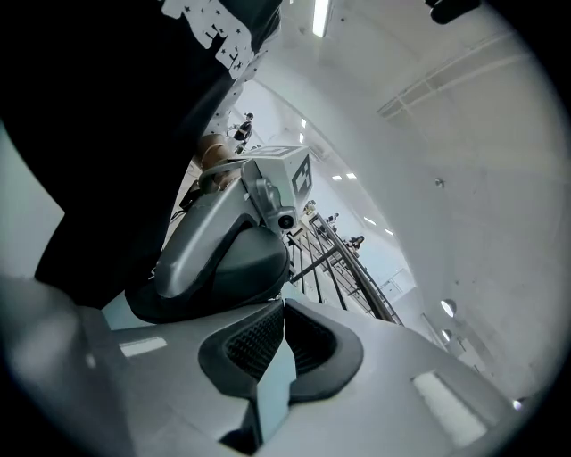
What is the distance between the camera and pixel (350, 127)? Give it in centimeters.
224.4 centimeters.
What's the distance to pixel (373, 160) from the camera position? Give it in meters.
2.431 meters.
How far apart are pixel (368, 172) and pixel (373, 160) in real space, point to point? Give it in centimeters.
30.2 centimeters.
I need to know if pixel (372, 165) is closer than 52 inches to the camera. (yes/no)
No.
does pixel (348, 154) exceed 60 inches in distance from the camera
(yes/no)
Yes.
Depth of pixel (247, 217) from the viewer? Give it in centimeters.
12.3 centimeters.
